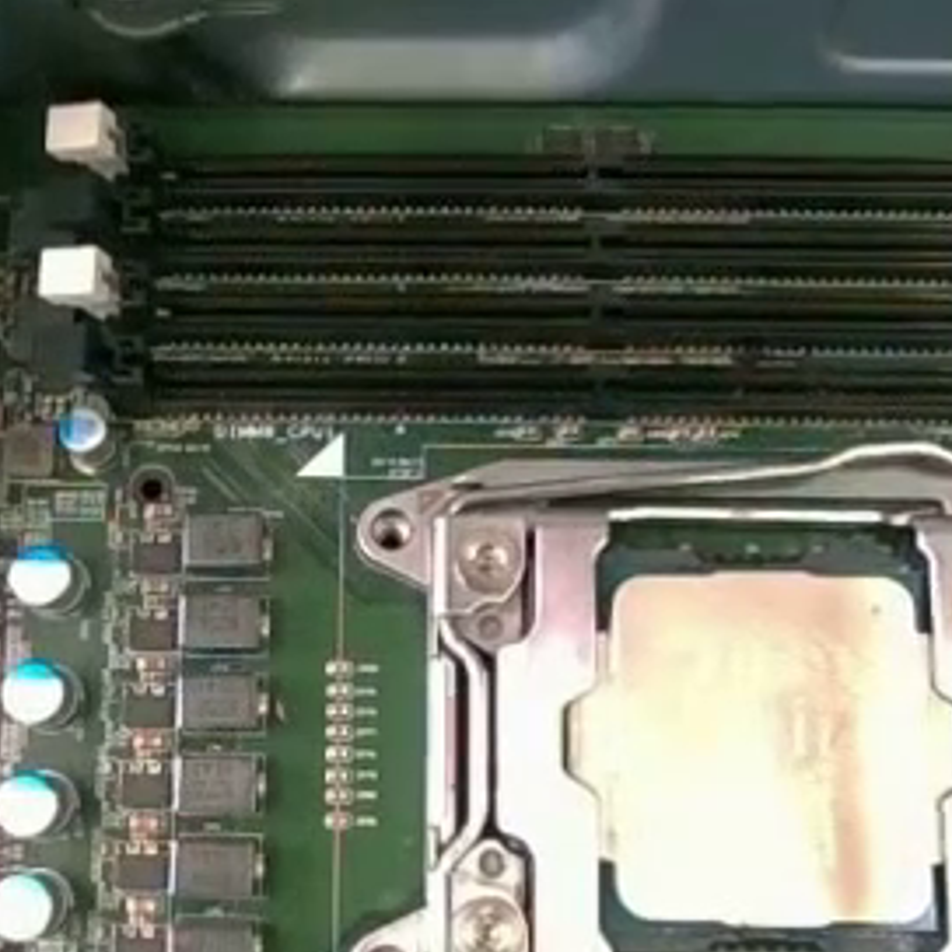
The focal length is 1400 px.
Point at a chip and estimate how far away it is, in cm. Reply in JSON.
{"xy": [222, 621], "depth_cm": 17.6}
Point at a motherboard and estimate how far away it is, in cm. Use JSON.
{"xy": [106, 540], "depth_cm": 18.5}
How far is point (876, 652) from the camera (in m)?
0.173
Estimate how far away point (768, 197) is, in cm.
19.0
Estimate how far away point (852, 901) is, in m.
0.167
